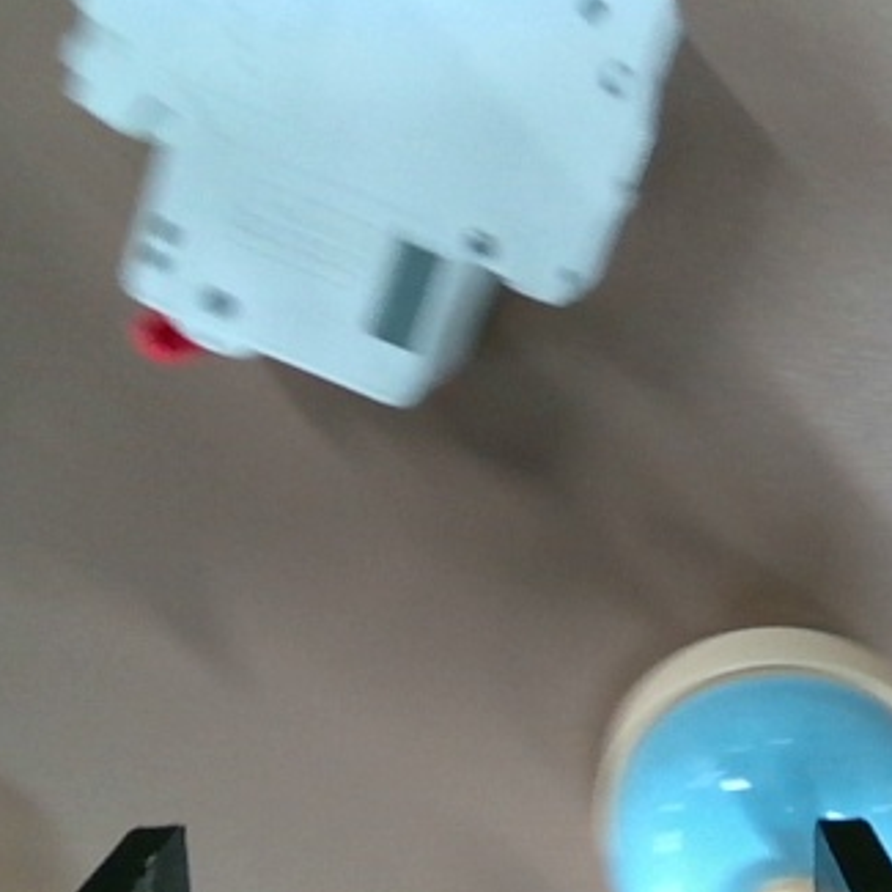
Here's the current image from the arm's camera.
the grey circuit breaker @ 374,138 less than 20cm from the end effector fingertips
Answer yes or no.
yes
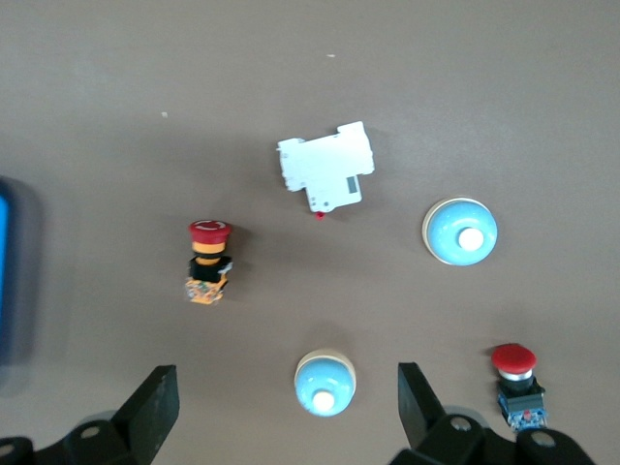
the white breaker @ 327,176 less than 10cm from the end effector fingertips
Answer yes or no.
no
